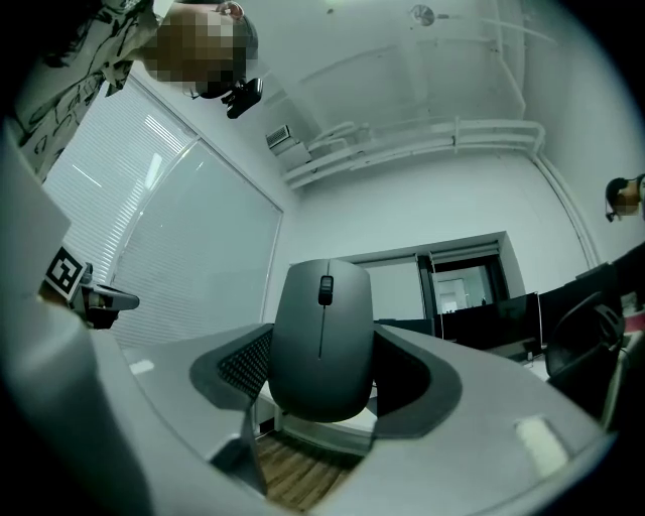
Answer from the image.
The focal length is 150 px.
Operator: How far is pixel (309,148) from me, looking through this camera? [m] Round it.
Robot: 1.64 metres
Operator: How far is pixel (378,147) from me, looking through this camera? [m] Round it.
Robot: 1.42 metres
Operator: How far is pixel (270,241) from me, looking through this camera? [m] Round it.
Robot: 1.57 metres
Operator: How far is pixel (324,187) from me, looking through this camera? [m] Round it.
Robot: 2.06 metres
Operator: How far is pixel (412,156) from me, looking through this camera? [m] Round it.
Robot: 1.56 metres
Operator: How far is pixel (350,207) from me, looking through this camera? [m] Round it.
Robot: 1.67 metres
